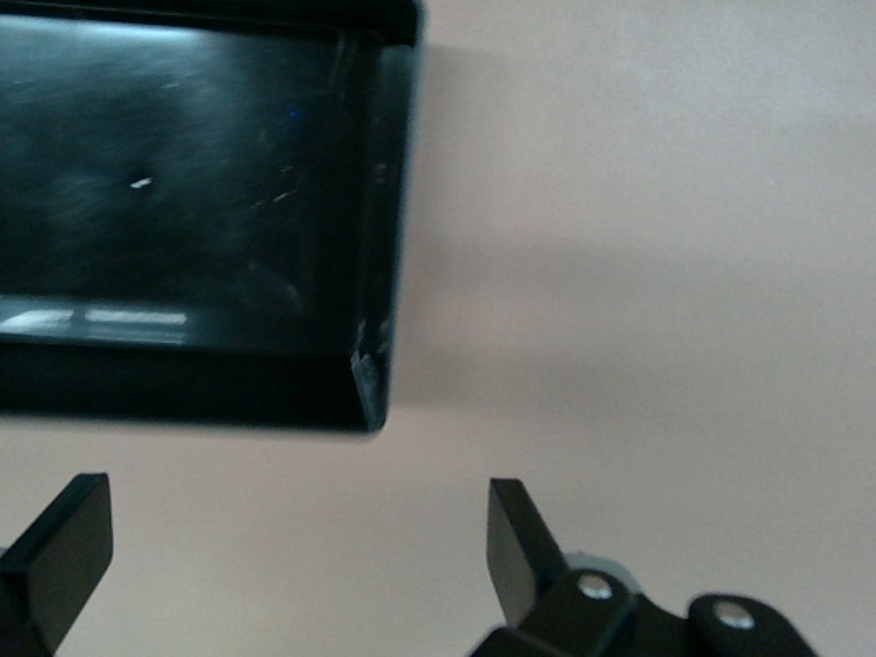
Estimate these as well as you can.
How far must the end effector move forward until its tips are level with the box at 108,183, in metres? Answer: 0.264 metres.
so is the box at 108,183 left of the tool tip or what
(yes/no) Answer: Yes.
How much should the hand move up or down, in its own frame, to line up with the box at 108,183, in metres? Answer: Up by 0.080 metres.
